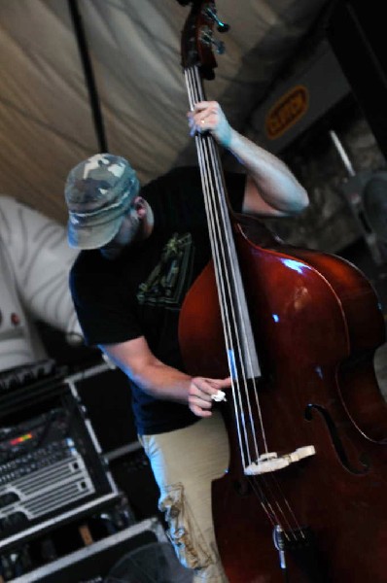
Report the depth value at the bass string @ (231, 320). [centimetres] 262.8 centimetres
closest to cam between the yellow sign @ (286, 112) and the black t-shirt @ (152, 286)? the black t-shirt
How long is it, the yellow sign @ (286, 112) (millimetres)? 246 millimetres
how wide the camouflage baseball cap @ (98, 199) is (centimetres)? 17.2 centimetres
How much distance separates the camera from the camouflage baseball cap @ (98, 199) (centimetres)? 287.8 centimetres
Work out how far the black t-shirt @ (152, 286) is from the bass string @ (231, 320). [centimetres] 39.7 centimetres
